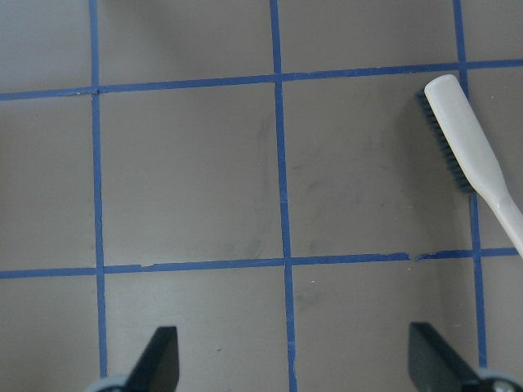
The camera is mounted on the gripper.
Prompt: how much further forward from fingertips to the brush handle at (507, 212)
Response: 26.0 centimetres

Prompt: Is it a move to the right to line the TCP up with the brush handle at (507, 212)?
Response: yes

